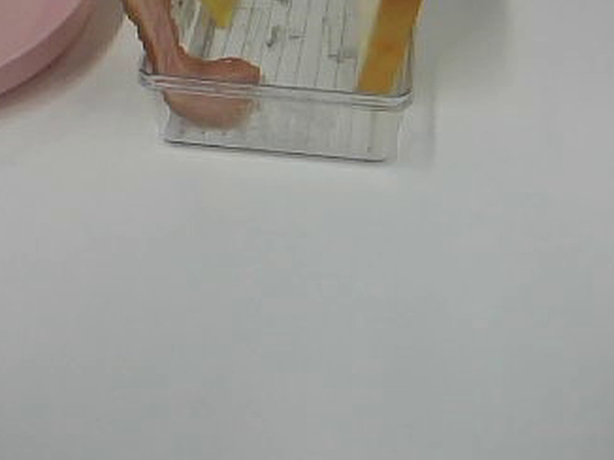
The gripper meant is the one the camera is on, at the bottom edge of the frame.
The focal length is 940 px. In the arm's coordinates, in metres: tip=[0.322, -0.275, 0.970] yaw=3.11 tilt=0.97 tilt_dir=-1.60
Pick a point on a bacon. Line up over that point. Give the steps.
Bacon: at (151, 14)
Going straight down, the gripper lands: below the image
Error right in the image ≈ -0.061 m
Error up in the image ≈ 0.291 m
Image right, in the arm's axes = (cos(yaw), sin(yaw)) = (cos(3.11), sin(3.11)) = (-1.000, 0.032)
Image up, in the arm's axes = (-sin(yaw), cos(yaw)) = (-0.032, -1.000)
Move = error right × image right + error up × image up = -0.061 × (-1.000, 0.032) + 0.291 × (-0.032, -1.000) = (0.052, -0.293) m
Target = tip + move = (0.322, -0.275) + (0.052, -0.293) = (0.374, -0.568) m
Distance to move = √(0.052² + (-0.293)²) = 0.298 m
Lined up already (within 0.02 m)? 0.298 ≥ 0.02, so no
